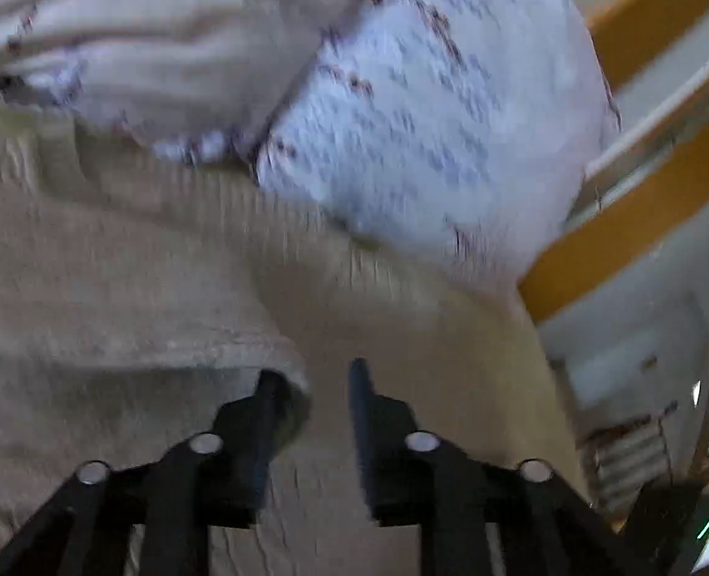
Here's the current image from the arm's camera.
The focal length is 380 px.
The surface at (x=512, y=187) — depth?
32.9 centimeters.
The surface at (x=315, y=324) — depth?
23.2 centimeters.
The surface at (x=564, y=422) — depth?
52.6 centimeters.
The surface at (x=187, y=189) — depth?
21.0 centimeters.
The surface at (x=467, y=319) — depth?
41.8 centimeters.
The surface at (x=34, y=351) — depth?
10.0 centimeters.
